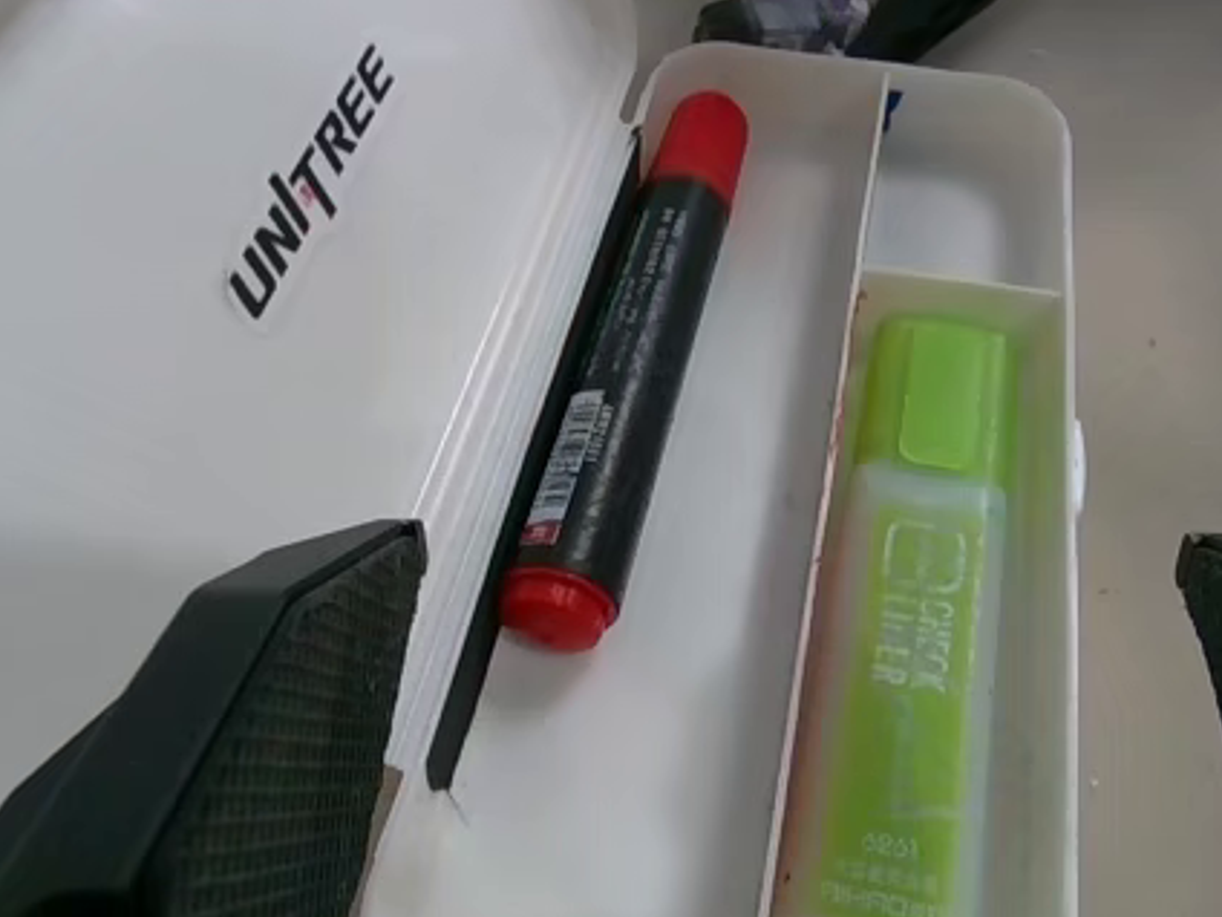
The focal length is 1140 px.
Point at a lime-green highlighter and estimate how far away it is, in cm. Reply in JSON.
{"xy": [886, 820], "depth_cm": 14.6}
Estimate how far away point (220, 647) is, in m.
0.07
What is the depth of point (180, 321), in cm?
13.8
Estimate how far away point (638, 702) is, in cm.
16.8
